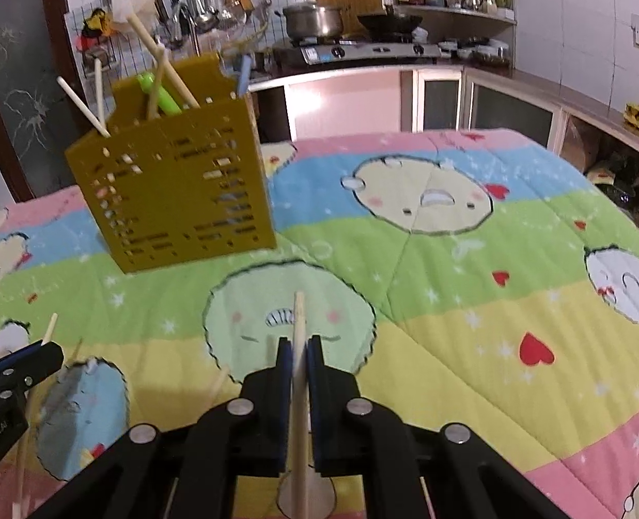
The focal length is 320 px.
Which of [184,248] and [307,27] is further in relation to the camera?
[307,27]

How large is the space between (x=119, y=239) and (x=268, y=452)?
248 mm

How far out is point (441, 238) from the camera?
24.9 centimetres

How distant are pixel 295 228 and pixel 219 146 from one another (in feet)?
0.34

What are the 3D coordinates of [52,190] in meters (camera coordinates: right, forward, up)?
(-1.432, 1.240, 0.380)

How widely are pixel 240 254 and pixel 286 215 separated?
62mm

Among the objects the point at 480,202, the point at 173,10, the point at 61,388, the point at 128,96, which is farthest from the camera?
the point at 173,10

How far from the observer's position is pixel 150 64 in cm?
113.4

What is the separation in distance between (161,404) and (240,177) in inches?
6.58

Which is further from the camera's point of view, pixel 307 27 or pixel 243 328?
pixel 307 27

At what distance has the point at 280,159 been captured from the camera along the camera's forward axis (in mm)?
378

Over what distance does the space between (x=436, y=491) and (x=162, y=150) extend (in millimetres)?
239

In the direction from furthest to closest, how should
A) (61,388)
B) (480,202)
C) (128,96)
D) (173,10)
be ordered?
(173,10) → (480,202) → (128,96) → (61,388)

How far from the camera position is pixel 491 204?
0.28 metres

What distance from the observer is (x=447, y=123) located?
1.40 meters

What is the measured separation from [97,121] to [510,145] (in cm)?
49.9

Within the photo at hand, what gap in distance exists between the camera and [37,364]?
0.12 meters

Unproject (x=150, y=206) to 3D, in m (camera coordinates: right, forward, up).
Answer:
(-0.133, 0.224, 0.043)

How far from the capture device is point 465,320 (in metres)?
0.19

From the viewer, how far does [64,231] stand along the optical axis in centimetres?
32.0

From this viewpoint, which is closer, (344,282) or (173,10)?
(344,282)

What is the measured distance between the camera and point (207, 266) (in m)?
0.25

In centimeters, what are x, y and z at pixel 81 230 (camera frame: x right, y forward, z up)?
(-29.4, 31.5, 3.7)
